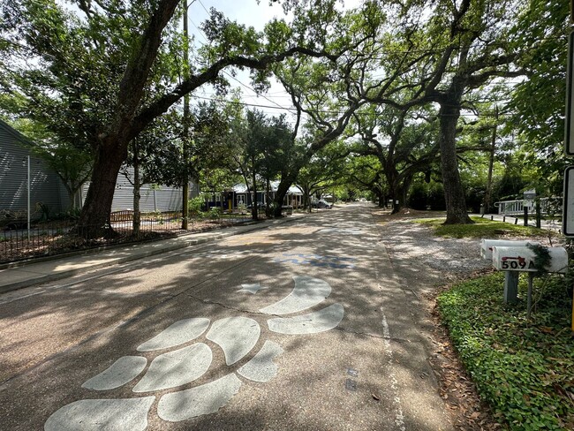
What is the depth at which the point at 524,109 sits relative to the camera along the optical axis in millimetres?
3852

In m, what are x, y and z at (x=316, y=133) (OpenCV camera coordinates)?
(2.92, -8.05, 25.66)

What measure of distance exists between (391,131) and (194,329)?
2661 cm

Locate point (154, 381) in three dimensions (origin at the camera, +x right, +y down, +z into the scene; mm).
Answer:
(-1245, 1562, 2455)

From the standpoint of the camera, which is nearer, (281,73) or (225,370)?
(225,370)

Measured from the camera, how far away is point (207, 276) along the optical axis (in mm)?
5820

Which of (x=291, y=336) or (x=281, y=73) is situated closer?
(x=291, y=336)

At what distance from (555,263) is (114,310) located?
19.7ft

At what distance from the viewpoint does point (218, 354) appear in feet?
9.38

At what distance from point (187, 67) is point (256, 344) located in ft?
42.4

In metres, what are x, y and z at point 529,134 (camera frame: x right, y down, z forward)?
(3.65, -1.22, 3.92)

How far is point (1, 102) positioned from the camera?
48.4 feet

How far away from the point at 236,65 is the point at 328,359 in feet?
41.7

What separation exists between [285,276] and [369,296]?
185 cm

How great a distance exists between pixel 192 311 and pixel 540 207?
6.17 m

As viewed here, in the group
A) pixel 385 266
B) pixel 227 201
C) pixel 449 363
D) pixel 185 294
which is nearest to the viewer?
pixel 449 363

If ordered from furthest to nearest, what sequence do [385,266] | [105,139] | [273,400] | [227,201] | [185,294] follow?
[227,201]
[105,139]
[385,266]
[185,294]
[273,400]

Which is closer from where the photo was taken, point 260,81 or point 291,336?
point 291,336

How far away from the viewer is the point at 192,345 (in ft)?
9.92

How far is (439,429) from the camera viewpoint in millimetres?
2006

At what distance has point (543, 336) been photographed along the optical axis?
2801 mm

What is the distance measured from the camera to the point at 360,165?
37062 millimetres

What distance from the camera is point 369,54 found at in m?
13.5
